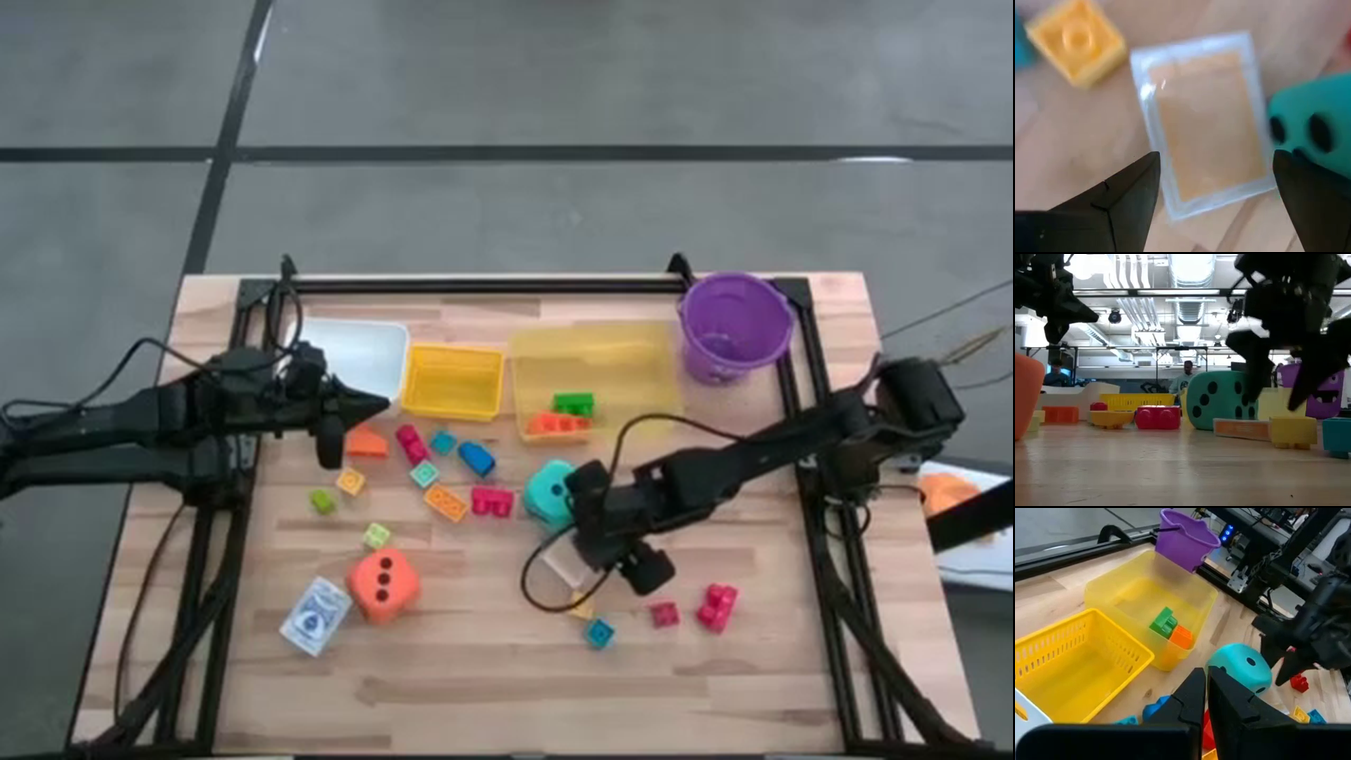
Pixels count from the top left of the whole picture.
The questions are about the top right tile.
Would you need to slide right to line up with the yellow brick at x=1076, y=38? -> no
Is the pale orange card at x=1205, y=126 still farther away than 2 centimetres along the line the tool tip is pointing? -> yes
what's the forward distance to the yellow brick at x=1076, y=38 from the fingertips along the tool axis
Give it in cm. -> 2.1 centimetres
